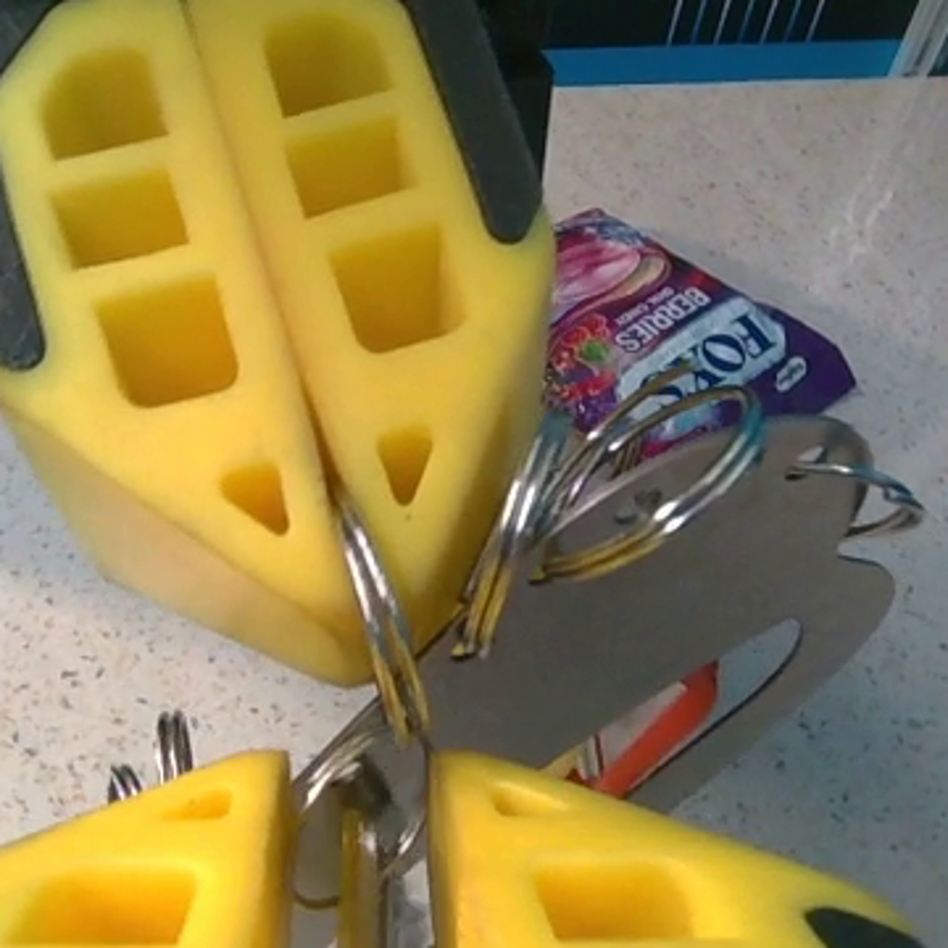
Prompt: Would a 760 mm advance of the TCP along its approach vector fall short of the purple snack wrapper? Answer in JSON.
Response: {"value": false}

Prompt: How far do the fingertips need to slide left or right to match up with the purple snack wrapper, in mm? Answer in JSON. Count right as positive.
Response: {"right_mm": 125}

